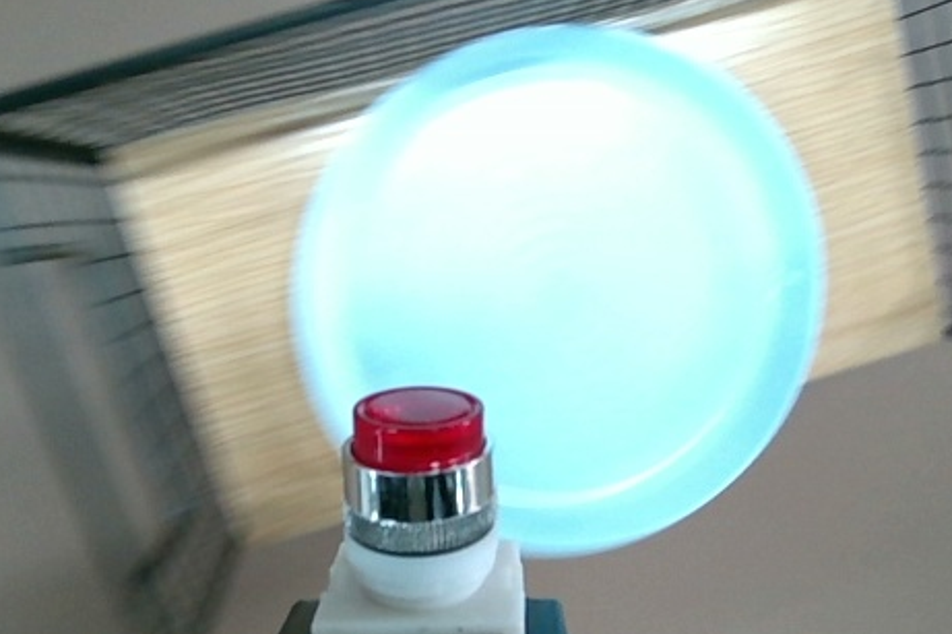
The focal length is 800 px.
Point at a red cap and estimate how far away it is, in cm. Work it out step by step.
Location: (414, 428)
Edge pixels: (354, 429), (482, 429)
Size in the image = 482 - 354 = 128 px
Actual size ≈ 2.2 cm
Distance from the camera = focal length * actual size / size in the image = 800 * 2.2 / 128 = 13.8 cm
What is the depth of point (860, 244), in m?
0.310
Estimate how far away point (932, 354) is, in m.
0.498
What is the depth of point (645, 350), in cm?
30.7
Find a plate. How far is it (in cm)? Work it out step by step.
Location: (564, 230)
Edge pixels: (338, 149), (790, 407)
Size in the image = sqrt((790 - 338)^2 + (407 - 149)^2) = 520 px
Actual size ≈ 19.1 cm
Distance from the camera = focal length * actual size / size in the image = 800 * 19.1 / 520 = 29.4 cm
